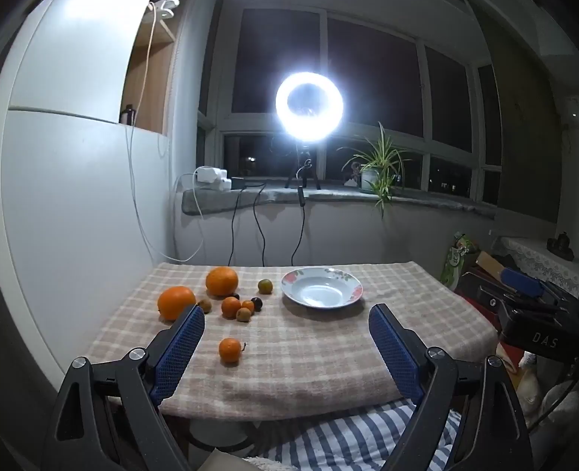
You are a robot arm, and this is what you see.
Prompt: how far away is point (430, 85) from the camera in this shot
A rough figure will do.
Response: 1370 mm

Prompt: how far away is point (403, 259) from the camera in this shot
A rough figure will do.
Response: 891 mm

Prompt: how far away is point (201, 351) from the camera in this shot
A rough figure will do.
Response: 304 mm

